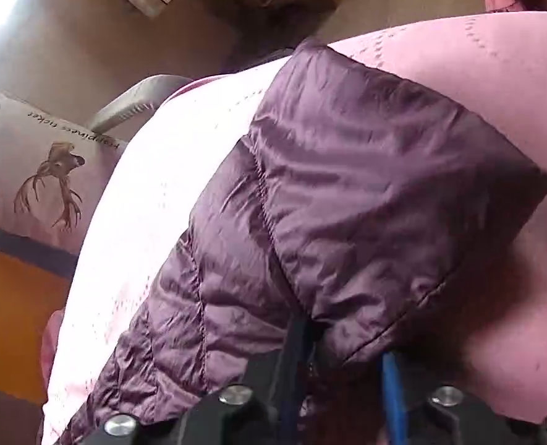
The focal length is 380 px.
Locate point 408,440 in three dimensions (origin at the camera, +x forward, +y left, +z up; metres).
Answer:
(0.062, -0.025, -0.043)

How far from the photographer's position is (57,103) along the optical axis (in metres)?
1.149

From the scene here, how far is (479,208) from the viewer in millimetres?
84

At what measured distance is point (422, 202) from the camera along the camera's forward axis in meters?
0.091

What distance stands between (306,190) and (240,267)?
3.5 cm

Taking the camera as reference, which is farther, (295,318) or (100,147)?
(100,147)

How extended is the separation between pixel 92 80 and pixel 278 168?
1364 millimetres

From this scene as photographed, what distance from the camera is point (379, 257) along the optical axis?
0.319 feet

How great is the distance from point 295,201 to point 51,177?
889 mm

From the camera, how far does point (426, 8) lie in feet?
3.178

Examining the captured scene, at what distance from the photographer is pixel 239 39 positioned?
5.015 feet

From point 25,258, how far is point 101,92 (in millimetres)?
666

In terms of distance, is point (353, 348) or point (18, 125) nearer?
point (353, 348)

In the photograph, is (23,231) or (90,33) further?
(90,33)

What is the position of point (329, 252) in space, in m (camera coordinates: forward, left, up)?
(0.106, -0.016, -0.008)

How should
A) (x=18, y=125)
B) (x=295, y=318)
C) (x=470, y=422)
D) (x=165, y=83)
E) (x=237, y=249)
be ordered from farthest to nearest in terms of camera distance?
(x=18, y=125) → (x=165, y=83) → (x=237, y=249) → (x=295, y=318) → (x=470, y=422)

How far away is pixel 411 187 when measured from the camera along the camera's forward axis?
0.093 m

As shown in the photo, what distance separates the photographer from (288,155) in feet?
0.440

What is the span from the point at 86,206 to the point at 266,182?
83.6cm

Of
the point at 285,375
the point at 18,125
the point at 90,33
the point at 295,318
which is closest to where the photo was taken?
the point at 285,375

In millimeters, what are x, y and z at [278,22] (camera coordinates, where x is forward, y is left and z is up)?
(1564, 7, 905)

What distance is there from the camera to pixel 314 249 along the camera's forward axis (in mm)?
109

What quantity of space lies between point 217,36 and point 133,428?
5.399ft
